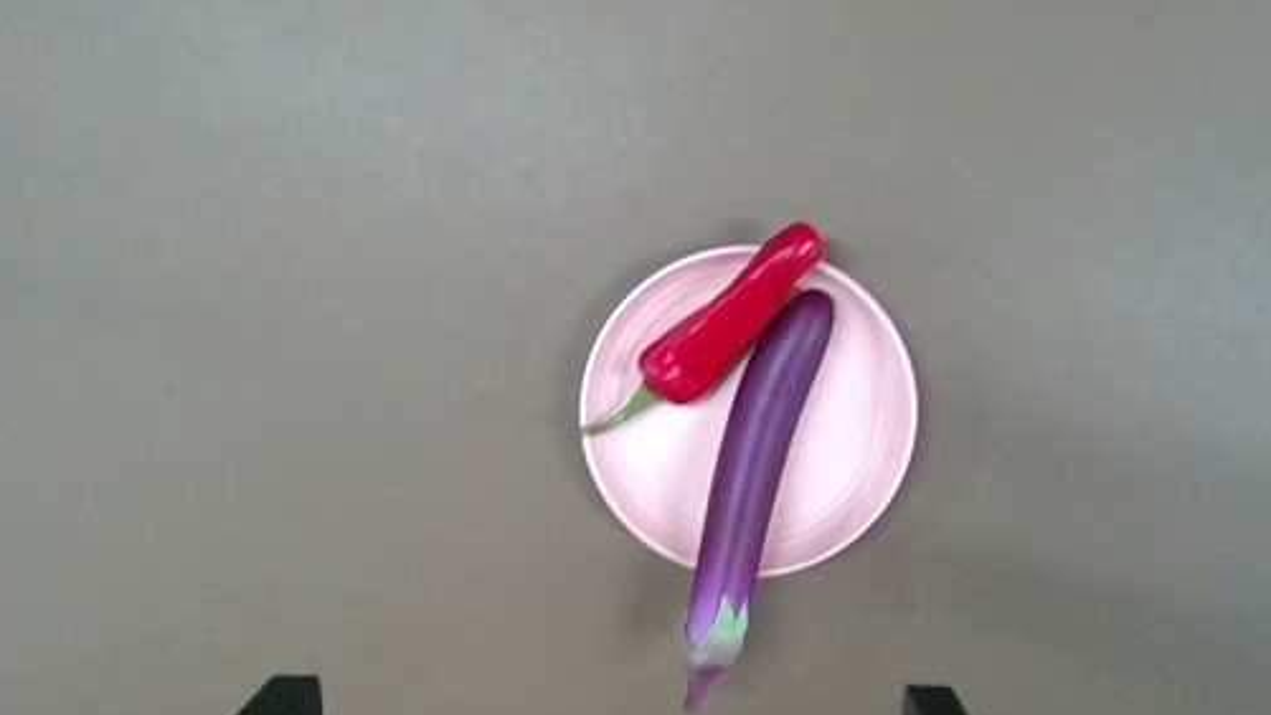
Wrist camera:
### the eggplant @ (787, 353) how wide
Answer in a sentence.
Edge to edge, the eggplant @ (787, 353) spans 36 millimetres.

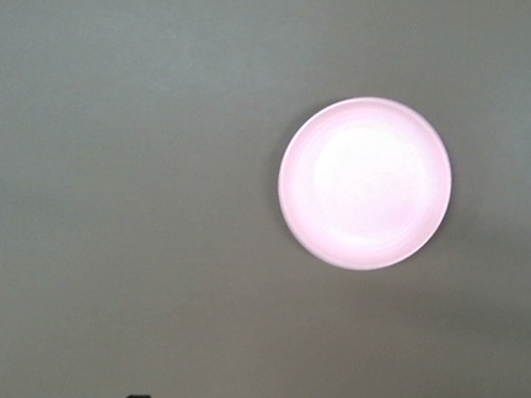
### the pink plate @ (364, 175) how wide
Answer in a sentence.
Edge to edge, the pink plate @ (364, 175) spans 200 millimetres.

